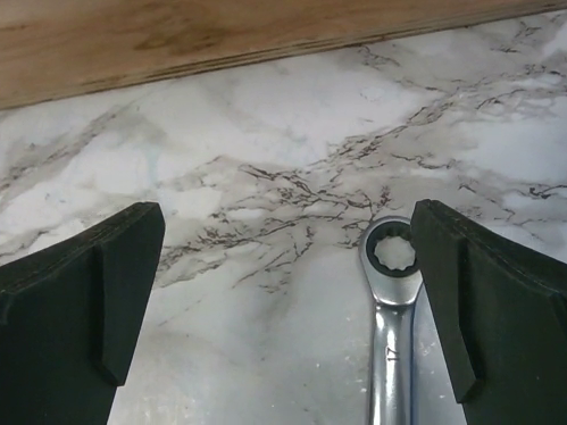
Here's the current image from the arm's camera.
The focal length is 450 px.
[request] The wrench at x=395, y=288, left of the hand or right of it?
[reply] Right
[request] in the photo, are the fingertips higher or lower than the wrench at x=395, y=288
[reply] Higher
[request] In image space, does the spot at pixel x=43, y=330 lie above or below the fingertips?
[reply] Below
